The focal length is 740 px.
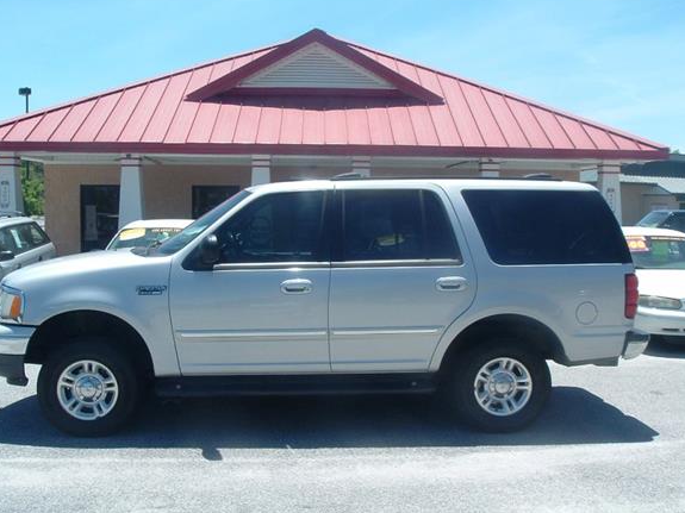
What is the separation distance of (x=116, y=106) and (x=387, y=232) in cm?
1257

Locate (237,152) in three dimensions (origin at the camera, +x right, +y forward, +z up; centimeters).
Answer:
(-212, 1510, 210)

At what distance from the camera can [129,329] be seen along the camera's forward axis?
5826 mm

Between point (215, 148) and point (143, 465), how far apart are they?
10.5m

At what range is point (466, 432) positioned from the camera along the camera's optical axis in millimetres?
5998

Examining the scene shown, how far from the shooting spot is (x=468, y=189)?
6125 mm

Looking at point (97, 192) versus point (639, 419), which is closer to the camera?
point (639, 419)

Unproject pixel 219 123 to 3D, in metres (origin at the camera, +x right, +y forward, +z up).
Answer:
(-2.61, 15.85, 2.84)

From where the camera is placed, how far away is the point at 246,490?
4.77m

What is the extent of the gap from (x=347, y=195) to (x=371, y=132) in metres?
9.89

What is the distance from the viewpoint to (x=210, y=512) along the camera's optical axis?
4432 millimetres

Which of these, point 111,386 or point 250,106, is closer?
point 111,386

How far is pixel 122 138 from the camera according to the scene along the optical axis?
1512cm

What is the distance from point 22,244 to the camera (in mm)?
12330

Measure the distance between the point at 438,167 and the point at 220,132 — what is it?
225 inches

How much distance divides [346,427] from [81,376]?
2154 millimetres

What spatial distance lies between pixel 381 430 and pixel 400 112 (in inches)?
463

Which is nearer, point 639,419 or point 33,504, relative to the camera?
point 33,504

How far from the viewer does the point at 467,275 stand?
19.1 feet

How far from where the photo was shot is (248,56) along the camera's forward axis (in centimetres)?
1953

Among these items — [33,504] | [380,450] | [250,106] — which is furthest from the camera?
[250,106]

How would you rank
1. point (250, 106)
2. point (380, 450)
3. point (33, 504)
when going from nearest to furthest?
point (33, 504) → point (380, 450) → point (250, 106)

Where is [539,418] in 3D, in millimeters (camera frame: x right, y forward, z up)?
(1701, 6362, -1402)
